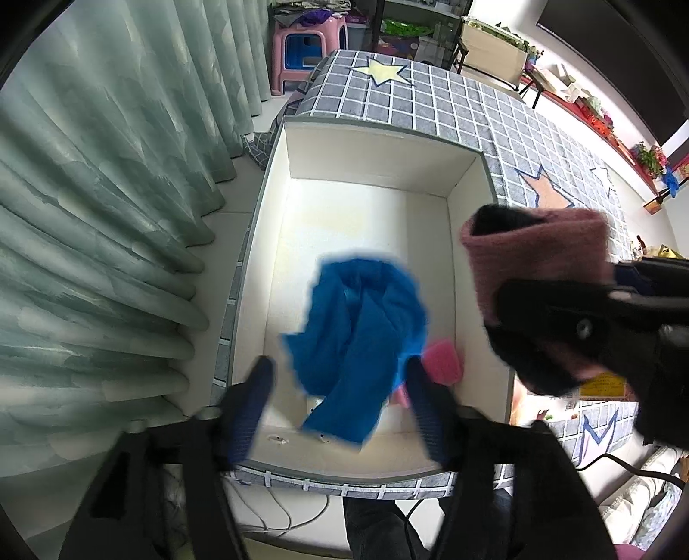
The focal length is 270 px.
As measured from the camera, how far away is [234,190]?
2.953 feet

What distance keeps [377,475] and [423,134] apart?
0.286m

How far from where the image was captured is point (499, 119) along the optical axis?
362mm

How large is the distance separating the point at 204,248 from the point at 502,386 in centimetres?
93.6

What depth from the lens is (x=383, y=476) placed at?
0.141 metres

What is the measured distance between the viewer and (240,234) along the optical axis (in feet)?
2.839

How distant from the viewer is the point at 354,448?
0.630 feet

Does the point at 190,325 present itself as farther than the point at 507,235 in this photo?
Yes

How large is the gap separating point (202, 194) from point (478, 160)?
823 mm

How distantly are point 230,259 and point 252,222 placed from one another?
739 millimetres

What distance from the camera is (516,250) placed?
0.068m

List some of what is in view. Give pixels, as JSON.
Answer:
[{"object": "white open box", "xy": [276, 241]}, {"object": "blue cloth", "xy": [362, 328]}]

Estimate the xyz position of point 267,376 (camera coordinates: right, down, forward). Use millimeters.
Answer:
(-29, 34, 104)

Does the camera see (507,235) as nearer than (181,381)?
Yes

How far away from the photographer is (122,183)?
0.389 metres

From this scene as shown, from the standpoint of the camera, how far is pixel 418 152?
0.760 feet

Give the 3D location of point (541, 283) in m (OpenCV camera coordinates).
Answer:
(0.063, -0.003, 0.064)

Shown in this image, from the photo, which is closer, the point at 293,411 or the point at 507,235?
the point at 507,235
